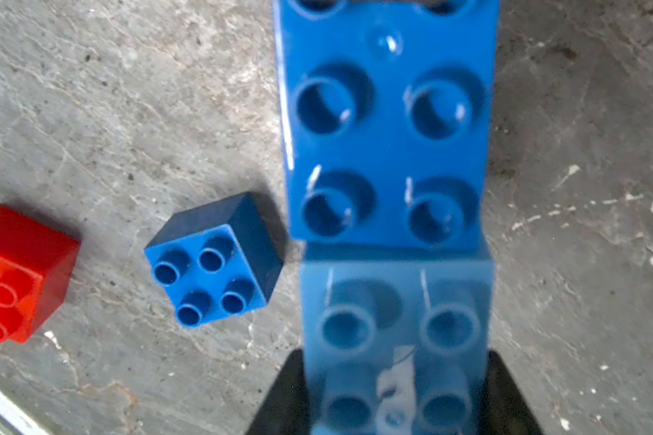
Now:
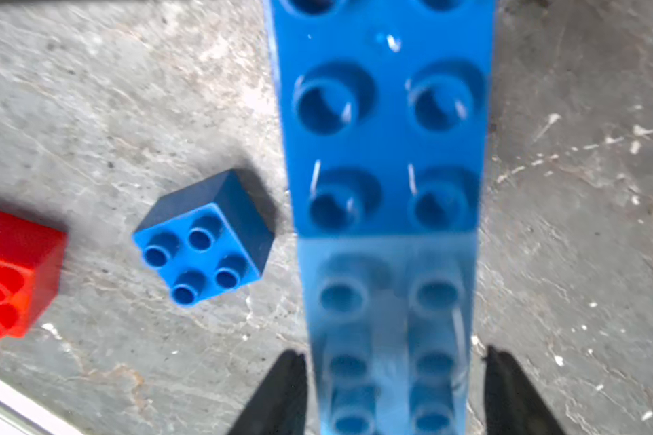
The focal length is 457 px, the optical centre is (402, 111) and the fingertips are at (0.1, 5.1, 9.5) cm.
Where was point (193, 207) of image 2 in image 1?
[207, 227]
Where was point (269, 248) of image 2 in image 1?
[277, 276]
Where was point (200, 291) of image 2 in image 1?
[205, 313]
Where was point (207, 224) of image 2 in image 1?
[219, 246]
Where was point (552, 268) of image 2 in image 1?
[563, 324]
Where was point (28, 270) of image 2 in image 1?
[39, 275]
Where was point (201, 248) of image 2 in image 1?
[211, 268]
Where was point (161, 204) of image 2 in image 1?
[175, 221]
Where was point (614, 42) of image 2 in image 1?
[639, 98]
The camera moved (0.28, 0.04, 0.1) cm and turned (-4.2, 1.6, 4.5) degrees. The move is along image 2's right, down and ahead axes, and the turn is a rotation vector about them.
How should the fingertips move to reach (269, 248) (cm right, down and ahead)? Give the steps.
Same point in image 1: (277, 276)
Lens distortion: small
With the camera's turn undone = (277, 276) rotated by (4.2, -1.6, -4.5) degrees = (278, 250)
Shift in x = 278 - 269 = 9 px, too small to triangulate
Estimated depth ≈ 16.6 cm
Right of the camera ≈ -4.8 cm
Down from the camera ≈ 4.7 cm
Offset = (right, down, depth) - fingertips = (-4.8, 4.7, 16.6) - (0.1, 5.1, 9.5) = (-4.9, -0.4, 7.1) cm
Between the fingers? no
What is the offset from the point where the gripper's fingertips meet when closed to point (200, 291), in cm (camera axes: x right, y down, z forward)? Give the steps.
Same point in image 1: (205, 313)
Lens distortion: small, but non-square pixels can throw off triangulation
Estimated depth ≈ 15.3 cm
Right of the camera ≈ -6.8 cm
Down from the camera ≈ 5.6 cm
Offset = (right, down, depth) - fingertips = (-6.8, 5.6, 15.3) - (0.1, 5.1, 9.5) = (-6.9, 0.5, 5.8) cm
Between the fingers? no
